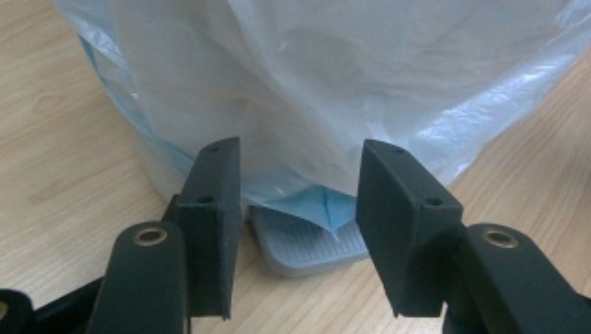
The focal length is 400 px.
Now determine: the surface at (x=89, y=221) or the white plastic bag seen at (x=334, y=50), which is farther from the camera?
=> The surface at (x=89, y=221) is further away.
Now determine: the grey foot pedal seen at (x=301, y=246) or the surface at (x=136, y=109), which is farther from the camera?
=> The grey foot pedal seen at (x=301, y=246) is further away.
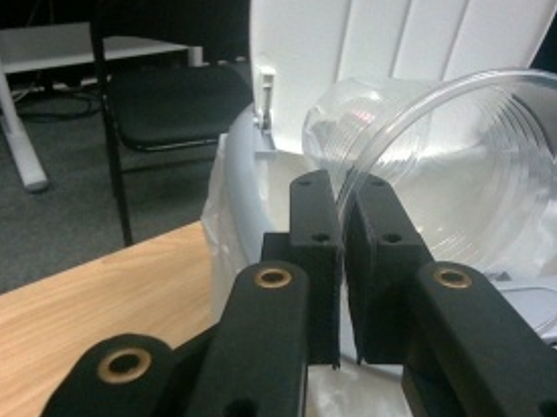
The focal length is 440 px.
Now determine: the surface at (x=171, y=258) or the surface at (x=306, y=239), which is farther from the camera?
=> The surface at (x=171, y=258) is further away.
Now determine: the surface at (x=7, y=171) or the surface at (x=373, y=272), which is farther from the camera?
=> The surface at (x=7, y=171) is further away.
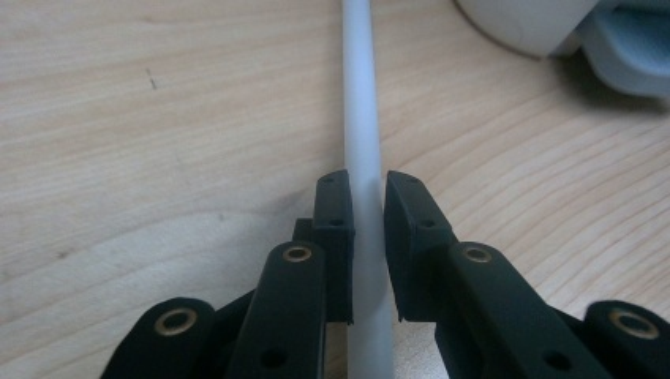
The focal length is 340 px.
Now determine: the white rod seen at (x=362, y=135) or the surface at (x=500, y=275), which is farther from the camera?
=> The white rod seen at (x=362, y=135) is further away.
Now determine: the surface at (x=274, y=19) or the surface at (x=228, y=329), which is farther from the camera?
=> The surface at (x=274, y=19) is further away.
